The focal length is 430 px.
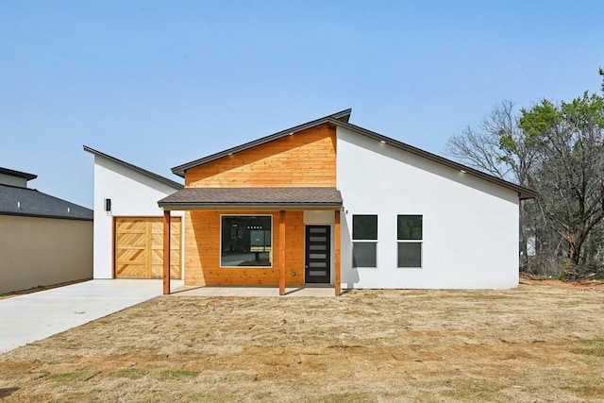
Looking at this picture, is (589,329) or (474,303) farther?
(474,303)

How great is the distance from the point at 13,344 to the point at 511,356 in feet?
25.1

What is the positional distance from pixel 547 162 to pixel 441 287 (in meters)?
9.58

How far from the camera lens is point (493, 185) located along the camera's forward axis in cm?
1343

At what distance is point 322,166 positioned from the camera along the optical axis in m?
13.9

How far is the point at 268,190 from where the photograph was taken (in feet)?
44.1

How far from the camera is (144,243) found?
15789 millimetres

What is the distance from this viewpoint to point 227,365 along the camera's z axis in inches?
229

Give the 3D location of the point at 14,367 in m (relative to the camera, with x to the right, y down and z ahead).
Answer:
(-3.74, 2.16, 5.66)

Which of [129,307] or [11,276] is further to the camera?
[11,276]

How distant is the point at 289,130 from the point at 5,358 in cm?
945

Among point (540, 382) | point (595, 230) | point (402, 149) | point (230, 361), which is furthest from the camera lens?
point (595, 230)

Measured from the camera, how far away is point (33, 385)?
4984mm

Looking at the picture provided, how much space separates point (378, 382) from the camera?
512 cm

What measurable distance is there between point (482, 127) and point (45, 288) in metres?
22.6

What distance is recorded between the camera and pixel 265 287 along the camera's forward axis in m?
13.5

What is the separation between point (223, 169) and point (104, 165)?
497cm

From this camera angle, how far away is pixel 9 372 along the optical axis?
545 cm

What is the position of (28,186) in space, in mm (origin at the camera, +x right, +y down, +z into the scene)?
(-12630, -698, 20078)

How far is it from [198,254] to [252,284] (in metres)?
1.97

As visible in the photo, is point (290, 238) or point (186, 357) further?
point (290, 238)

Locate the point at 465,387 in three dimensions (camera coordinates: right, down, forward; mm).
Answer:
(1860, 2112, 4934)

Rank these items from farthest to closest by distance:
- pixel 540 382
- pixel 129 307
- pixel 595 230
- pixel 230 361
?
pixel 595 230 → pixel 129 307 → pixel 230 361 → pixel 540 382
